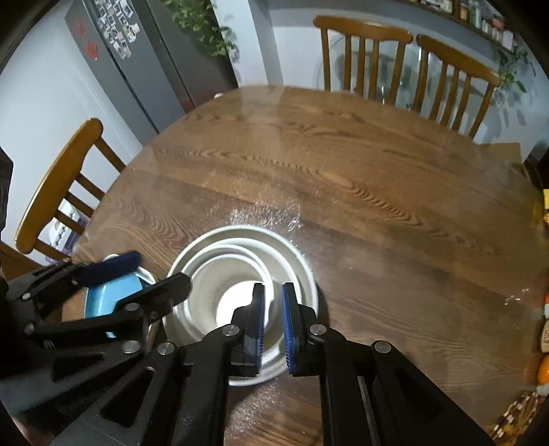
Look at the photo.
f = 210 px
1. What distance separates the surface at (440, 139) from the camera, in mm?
271 mm.
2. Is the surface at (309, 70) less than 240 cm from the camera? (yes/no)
Yes.
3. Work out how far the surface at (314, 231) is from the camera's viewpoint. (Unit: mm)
237 mm.
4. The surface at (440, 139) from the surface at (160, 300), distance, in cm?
46.1 cm.
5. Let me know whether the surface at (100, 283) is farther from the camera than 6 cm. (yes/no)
Yes.
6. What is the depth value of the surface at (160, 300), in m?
0.100 m.
